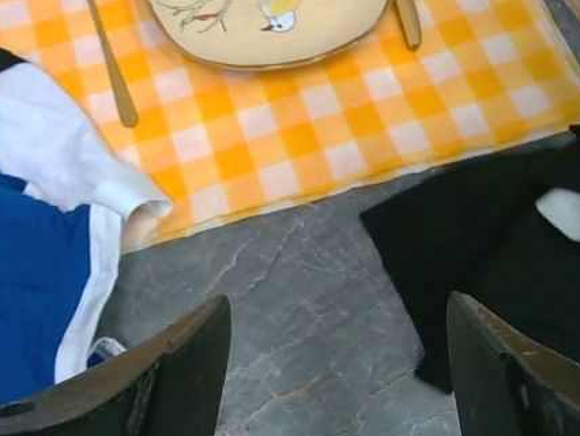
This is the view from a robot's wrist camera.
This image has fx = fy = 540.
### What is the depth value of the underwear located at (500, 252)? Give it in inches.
14.1

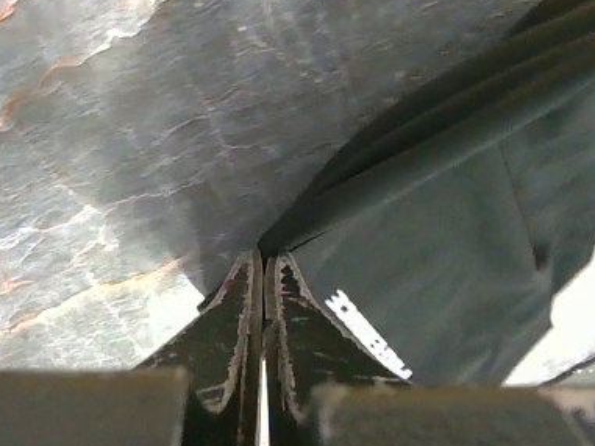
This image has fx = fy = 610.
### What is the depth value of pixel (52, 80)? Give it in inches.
5.9

